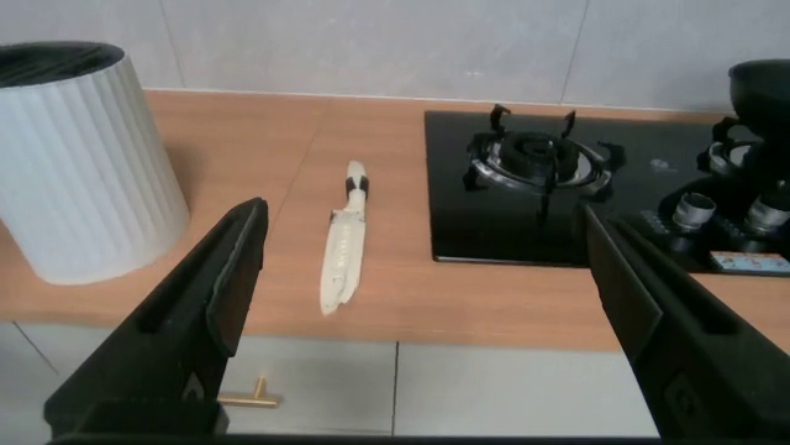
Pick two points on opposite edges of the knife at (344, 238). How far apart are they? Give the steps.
Physical size ≈ 4.0 cm
Edges: (328, 236), (363, 241)
Size in the image = √((363 - 328)² + (241 - 236)²) = 35 px
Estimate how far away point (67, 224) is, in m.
0.374
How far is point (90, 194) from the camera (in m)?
0.368
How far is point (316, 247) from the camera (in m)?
0.442
